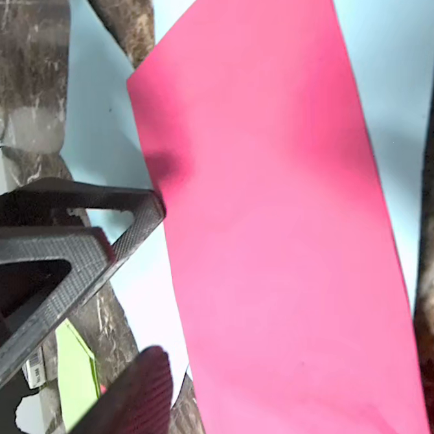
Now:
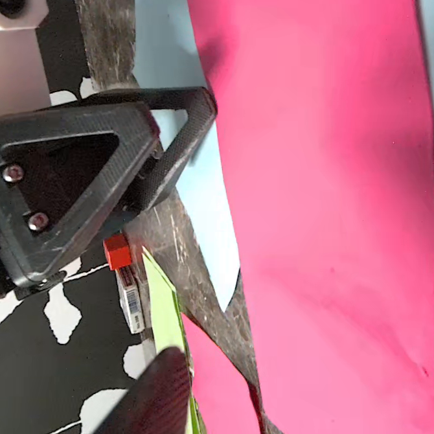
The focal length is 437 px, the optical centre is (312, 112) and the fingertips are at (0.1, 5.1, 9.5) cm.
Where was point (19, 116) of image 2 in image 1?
out of view
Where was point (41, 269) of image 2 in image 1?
out of view
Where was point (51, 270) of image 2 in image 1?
out of view
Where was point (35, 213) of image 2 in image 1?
out of view
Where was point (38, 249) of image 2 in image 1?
out of view
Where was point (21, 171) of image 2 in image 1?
out of view
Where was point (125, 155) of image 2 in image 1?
[77, 281]
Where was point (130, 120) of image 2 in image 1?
[85, 247]
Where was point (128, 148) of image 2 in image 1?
[81, 273]
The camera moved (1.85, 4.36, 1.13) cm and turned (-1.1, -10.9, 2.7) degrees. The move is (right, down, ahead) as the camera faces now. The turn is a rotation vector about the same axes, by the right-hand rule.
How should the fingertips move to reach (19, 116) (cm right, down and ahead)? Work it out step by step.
Match in image 1: out of view, so can't triangulate
Depth ≈ 16.7 cm
Right of the camera = (x - centre x) * depth / focal length = (19 - 312) * 16.7 / 437 = -11.2 cm
Down from the camera = (y - centre y) * depth / focal length = (116 - 112) * 16.7 / 437 = 0.2 cm
Offset = (right, down, depth) - fingertips = (-11.2, 0.2, 16.7) - (0.1, 5.1, 9.5) = (-11.3, -4.9, 7.2) cm
Between the fingers? no
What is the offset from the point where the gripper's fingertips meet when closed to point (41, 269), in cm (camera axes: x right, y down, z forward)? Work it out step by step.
Match in image 1: out of view, so can't triangulate
Depth ≈ 16.8 cm
Right of the camera ≈ -10.4 cm
Down from the camera ≈ 5.6 cm
Offset = (right, down, depth) - fingertips = (-10.4, 5.6, 16.8) - (0.1, 5.1, 9.5) = (-10.5, 0.5, 7.3) cm
Between the fingers? no
